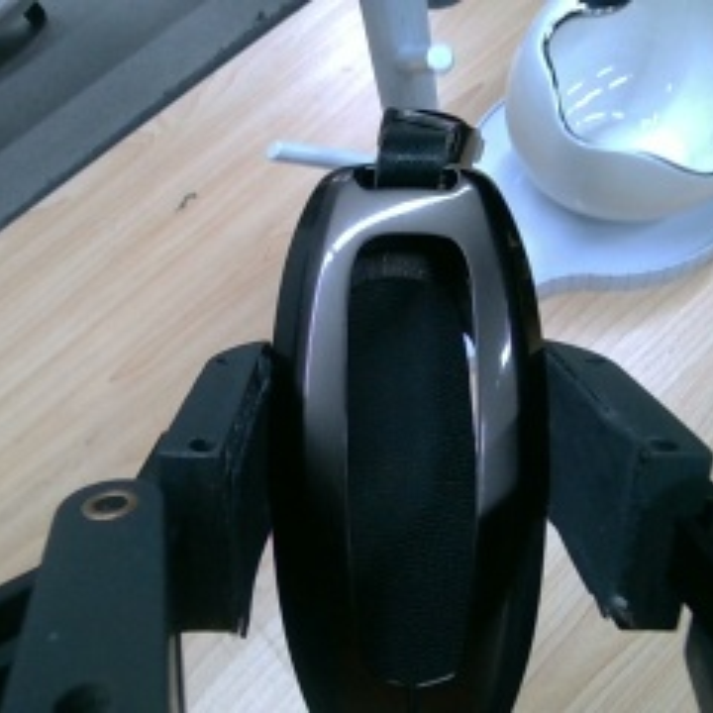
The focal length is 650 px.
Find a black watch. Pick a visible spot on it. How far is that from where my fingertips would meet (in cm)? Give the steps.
Where the fingertips would meet: at (394, 399), depth ≈ 11.4 cm
Black watch: at (408, 461), depth ≈ 9.4 cm
Forward = object depth - fingertip depth = 9.4 - 11.4 = -2.0 cm
Right of the fingertips ≈ 0.0 cm
Down from the fingertips ≈ 0.8 cm
Distance = sqrt(forward^2 + right^2 + down^2) = sqrt((-2.0)^2 + 0.0^2 + 0.8^2) = 2.2 cm
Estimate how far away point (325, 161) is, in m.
0.25
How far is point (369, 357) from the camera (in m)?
0.10
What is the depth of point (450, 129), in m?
0.10
